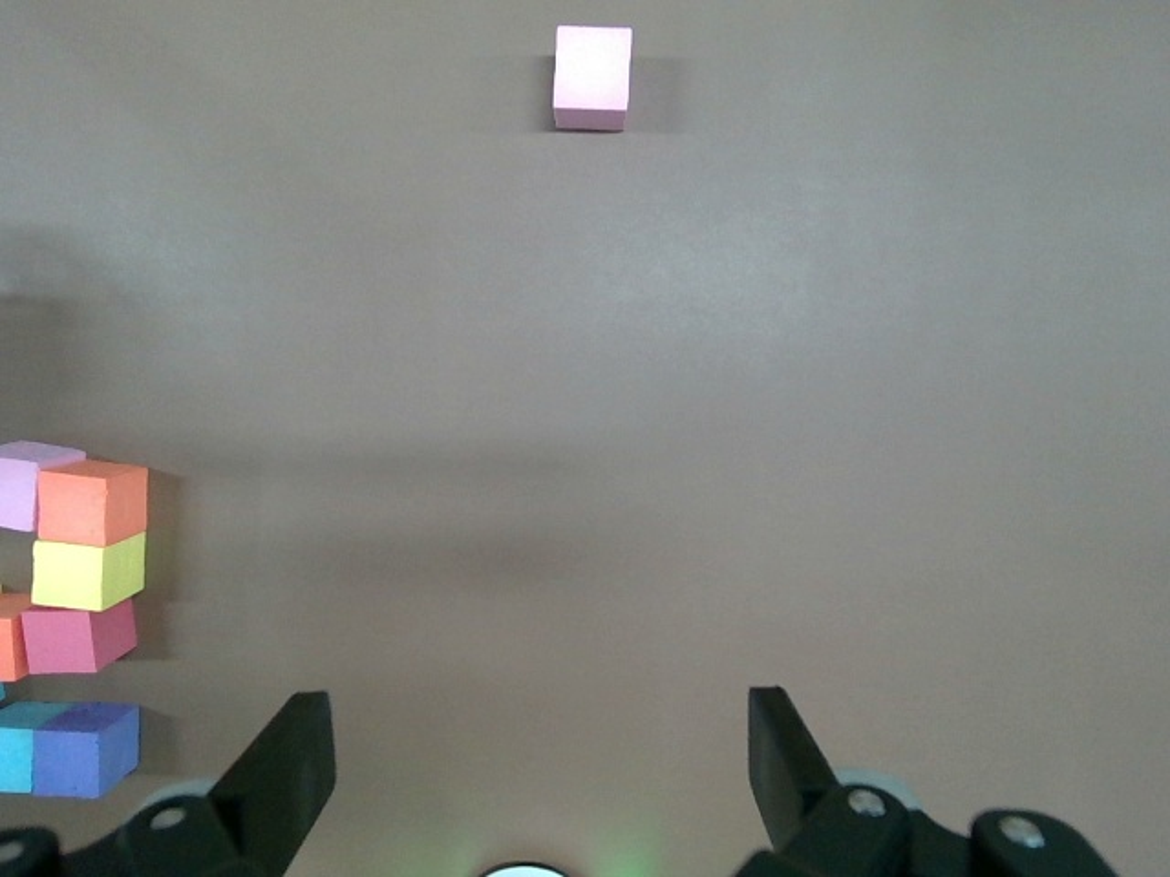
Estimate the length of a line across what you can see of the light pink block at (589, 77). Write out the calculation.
True span: about 5.9 cm
Edges: (554, 76), (629, 80)
Span in pixels = sqrt((629 - 554)^2 + (80 - 76)^2) = 75 px
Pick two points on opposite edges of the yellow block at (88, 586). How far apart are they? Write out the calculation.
True span: about 5.6 cm
Edges: (88, 547), (88, 609)
Span in pixels = 609 - 547 = 62 px
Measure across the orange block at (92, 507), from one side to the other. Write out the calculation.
True span: about 7.7 cm
Edges: (91, 545), (94, 461)
Span in pixels = sqrt((94 - 91)^2 + (545 - 461)^2) = 84 px
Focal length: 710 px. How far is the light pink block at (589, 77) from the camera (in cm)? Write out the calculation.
Distance from the camera = focal length * true span / span in pixels = 710 * 5.9 / 75 = 55.9 cm
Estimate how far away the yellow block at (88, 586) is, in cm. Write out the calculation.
Distance from the camera = focal length * true span / span in pixels = 710 * 5.6 / 62 = 64.1 cm
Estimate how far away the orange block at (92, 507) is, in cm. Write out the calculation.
Distance from the camera = focal length * true span / span in pixels = 710 * 7.7 / 84 = 65.1 cm
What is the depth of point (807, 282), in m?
0.630
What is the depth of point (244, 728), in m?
0.703
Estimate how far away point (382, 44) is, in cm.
60.7
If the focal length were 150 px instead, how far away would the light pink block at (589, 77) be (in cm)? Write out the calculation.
Distance from the camera = focal length * true span / span in pixels = 150 * 5.9 / 75 = 11.8 cm
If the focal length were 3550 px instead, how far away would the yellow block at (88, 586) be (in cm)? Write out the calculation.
Distance from the camera = focal length * true span / span in pixels = 3550 * 5.6 / 62 = 320.6 cm
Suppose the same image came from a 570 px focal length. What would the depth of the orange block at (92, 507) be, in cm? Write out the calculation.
Distance from the camera = focal length * true span / span in pixels = 570 * 7.7 / 84 = 52.2 cm
